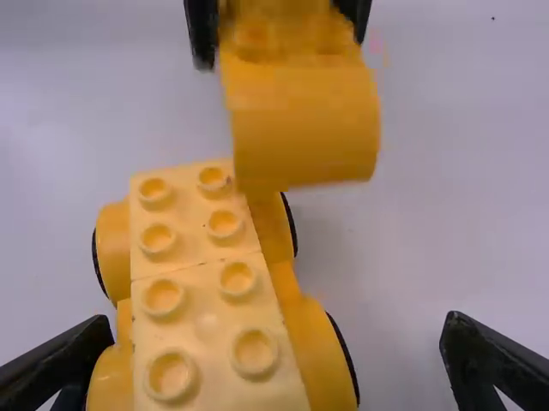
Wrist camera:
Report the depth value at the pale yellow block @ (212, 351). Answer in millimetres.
67 millimeters.
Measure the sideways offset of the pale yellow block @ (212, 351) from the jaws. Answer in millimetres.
Left 13 millimeters.
